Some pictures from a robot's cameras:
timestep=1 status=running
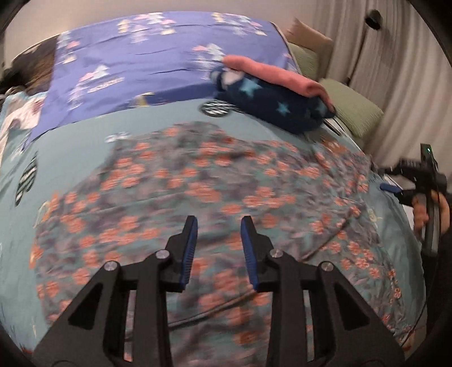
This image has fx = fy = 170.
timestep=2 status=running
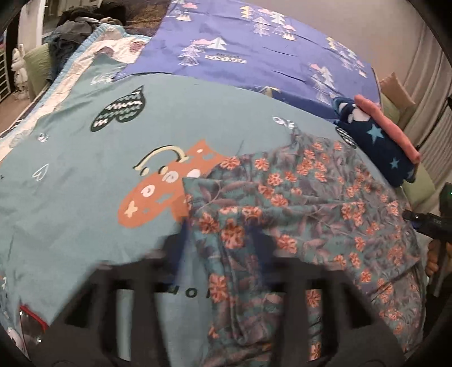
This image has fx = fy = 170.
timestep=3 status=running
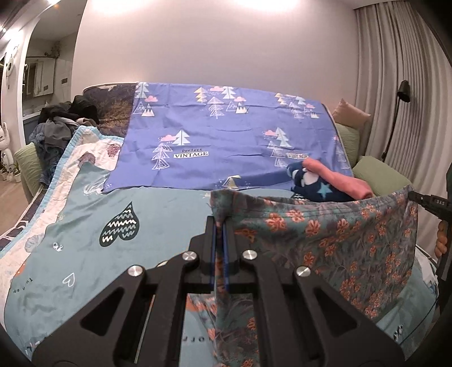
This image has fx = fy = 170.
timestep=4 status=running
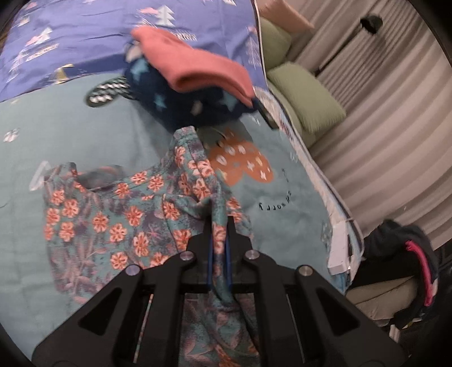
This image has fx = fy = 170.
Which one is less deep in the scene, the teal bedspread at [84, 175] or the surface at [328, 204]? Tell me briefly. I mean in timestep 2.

Closer: the surface at [328, 204]

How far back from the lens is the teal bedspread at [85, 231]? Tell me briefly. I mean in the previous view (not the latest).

42.0 centimeters, roughly.

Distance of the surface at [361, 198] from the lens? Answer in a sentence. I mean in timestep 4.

It's 86.9 centimeters away.

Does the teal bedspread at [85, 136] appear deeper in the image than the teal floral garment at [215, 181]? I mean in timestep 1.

Yes

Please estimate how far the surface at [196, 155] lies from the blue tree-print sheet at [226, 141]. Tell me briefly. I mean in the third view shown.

19.2 centimeters

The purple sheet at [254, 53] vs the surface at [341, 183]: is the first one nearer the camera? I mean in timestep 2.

No

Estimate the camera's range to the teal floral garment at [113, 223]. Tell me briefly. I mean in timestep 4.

Depth: 12.4 centimeters.

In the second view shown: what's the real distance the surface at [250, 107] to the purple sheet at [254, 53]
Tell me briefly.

Around 55.5 centimeters, point to point.

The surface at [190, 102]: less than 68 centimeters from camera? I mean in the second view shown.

Yes

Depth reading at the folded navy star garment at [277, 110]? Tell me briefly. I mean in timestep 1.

Somewhere near 31.4 centimeters.

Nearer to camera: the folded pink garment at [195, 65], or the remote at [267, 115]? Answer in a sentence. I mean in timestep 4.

The folded pink garment sits closer.

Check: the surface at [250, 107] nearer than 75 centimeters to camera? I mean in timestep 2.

Yes

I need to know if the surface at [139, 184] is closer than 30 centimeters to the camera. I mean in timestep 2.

Yes

